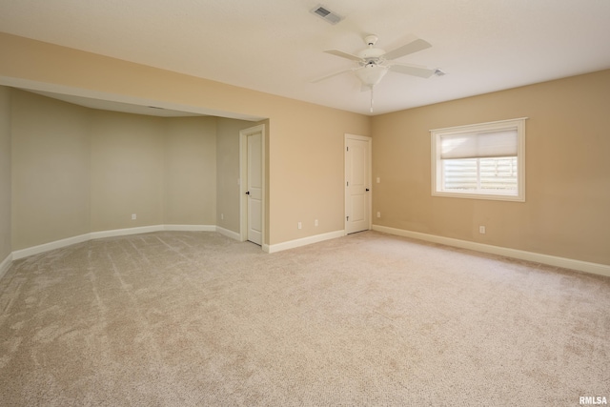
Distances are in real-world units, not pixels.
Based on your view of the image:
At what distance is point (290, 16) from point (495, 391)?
10.3 feet

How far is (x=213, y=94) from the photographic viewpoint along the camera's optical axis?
3.96 meters

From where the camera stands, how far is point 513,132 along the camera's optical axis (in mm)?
4410

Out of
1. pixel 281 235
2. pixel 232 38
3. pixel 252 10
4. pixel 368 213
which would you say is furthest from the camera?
pixel 368 213

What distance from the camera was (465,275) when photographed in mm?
3607

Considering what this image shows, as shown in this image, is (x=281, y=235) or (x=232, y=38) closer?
(x=232, y=38)

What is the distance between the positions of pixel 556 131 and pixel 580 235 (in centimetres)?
150

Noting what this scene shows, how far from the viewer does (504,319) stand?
2527mm

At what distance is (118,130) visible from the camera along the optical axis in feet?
19.3

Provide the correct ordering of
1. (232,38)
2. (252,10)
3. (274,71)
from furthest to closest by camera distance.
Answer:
(274,71), (232,38), (252,10)

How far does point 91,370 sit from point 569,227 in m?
5.60

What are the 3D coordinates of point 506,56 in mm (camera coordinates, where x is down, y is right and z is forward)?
(-1679, 2306, 3158)

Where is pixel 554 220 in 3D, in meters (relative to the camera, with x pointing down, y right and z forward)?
(0.25, 3.62, 4.01)

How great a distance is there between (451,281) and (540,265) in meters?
1.74

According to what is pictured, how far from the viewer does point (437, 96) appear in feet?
15.7

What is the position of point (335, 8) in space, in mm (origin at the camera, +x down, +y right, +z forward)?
(-1588, 244, 2244)

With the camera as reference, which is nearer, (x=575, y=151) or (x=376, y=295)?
(x=376, y=295)

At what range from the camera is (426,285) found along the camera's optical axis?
10.8 feet

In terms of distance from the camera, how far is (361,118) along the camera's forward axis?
20.5 feet

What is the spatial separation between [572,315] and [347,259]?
2537mm

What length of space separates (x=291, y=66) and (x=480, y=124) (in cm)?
340

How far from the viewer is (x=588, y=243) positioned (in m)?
3.75

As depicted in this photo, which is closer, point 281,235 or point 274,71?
point 274,71
